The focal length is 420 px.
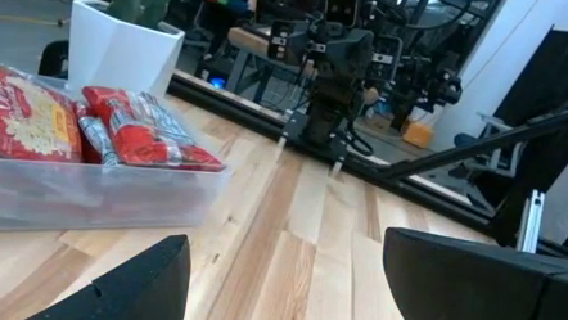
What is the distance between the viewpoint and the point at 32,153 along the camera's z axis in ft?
1.007

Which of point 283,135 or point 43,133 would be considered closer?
point 43,133

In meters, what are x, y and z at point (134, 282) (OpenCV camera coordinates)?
(-0.028, 0.023, 0.074)

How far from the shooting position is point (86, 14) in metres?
0.465

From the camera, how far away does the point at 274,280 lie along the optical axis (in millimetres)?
403

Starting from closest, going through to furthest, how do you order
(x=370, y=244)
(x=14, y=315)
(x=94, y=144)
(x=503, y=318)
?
(x=503, y=318) < (x=14, y=315) < (x=94, y=144) < (x=370, y=244)

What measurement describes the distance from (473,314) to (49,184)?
1.007 feet

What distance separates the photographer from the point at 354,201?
0.664 metres

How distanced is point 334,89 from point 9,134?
444 millimetres

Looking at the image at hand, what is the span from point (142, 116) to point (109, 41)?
12.2 centimetres

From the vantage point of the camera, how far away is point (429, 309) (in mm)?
85

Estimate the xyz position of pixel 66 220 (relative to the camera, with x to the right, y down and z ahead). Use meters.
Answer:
(-0.182, 0.050, 0.329)

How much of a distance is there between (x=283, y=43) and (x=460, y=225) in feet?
1.479

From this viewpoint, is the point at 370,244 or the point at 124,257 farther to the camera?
the point at 370,244

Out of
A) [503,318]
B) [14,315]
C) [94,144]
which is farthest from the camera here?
[94,144]

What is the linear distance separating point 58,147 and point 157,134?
0.281 feet

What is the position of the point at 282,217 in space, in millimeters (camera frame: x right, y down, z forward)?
(-4, 72, 517)

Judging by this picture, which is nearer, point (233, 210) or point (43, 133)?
point (43, 133)

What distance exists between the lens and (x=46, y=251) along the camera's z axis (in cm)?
31.1

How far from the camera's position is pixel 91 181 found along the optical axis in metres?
0.316

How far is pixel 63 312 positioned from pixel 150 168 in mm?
292

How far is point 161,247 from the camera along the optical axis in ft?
0.304

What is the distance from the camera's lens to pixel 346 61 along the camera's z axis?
1.982 ft
